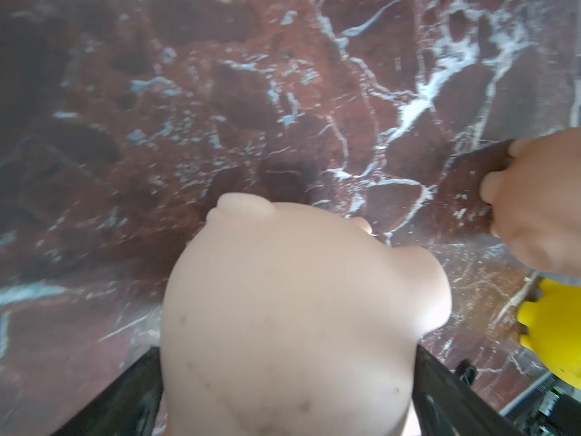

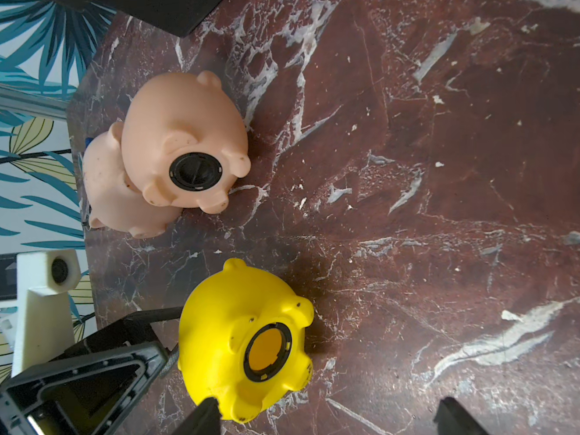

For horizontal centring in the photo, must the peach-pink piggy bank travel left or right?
right
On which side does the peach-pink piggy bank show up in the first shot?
right
